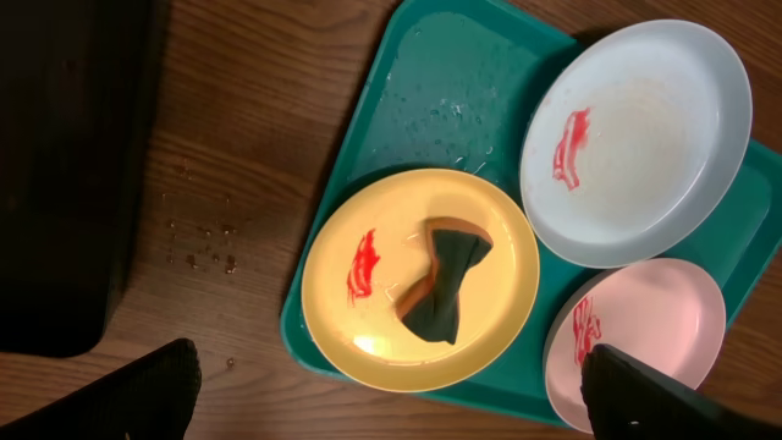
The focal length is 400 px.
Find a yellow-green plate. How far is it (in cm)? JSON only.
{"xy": [364, 341], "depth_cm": 32.6}
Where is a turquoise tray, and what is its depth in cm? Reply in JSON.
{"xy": [471, 60], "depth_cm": 28.3}
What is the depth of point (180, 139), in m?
0.262
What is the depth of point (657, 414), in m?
0.070
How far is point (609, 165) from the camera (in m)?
0.316
